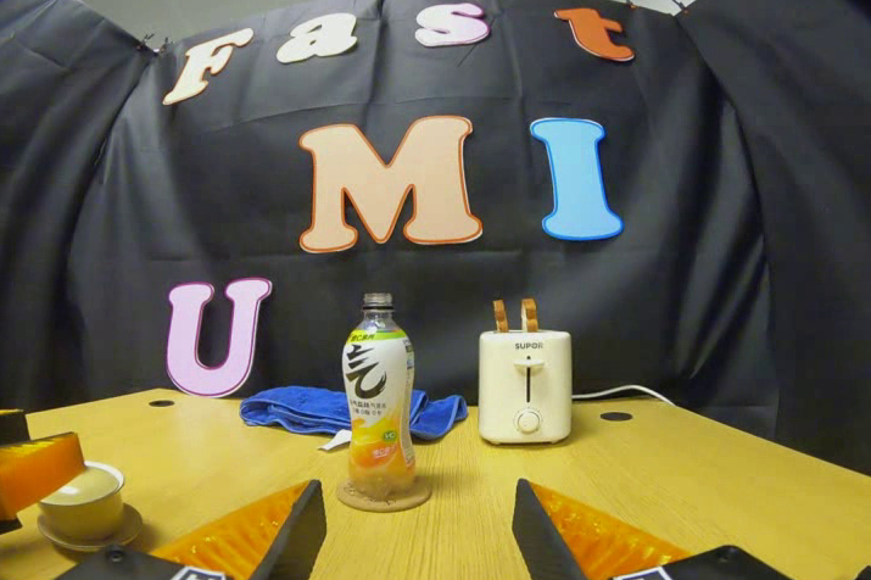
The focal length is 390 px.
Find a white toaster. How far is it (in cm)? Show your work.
Pixel: (525, 357)
Edge pixels: (479, 386), (570, 386)
Size in the image = 570 - 479 = 91 px
Physical size ~ 12.3 cm
Distance from the camera = focal length * physical size / size in the image = 390 * 12.3 / 91 = 52.7 cm
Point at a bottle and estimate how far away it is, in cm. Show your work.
Pixel: (379, 351)
Edge pixels: (348, 396), (411, 396)
Size in the image = 411 - 348 = 63 px
Physical size ~ 5.5 cm
Distance from the camera = focal length * physical size / size in the image = 390 * 5.5 / 63 = 34.0 cm
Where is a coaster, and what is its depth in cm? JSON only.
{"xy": [352, 497], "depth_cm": 33.1}
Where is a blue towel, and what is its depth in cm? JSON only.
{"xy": [308, 410], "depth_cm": 58.8}
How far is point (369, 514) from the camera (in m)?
0.305
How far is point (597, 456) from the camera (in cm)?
42.4
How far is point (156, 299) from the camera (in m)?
0.828
